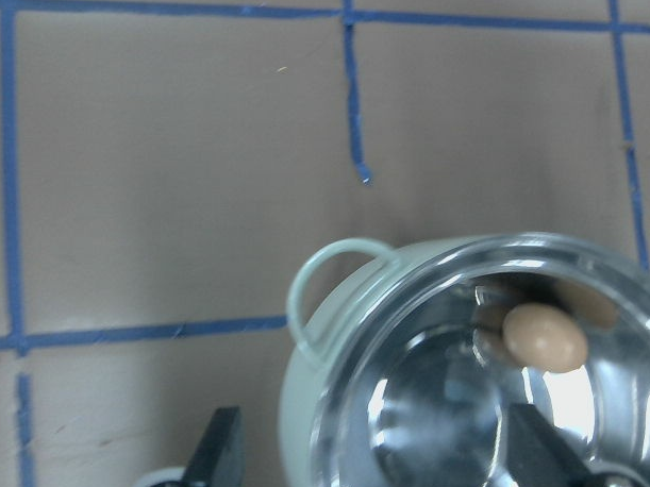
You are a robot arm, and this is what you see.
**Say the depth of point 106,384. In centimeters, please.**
35.1

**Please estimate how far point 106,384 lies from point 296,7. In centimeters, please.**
31.2

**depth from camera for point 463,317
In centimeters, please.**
32.8

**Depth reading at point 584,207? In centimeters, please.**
40.5

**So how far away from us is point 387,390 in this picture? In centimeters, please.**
32.2

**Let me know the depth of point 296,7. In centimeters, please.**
37.9

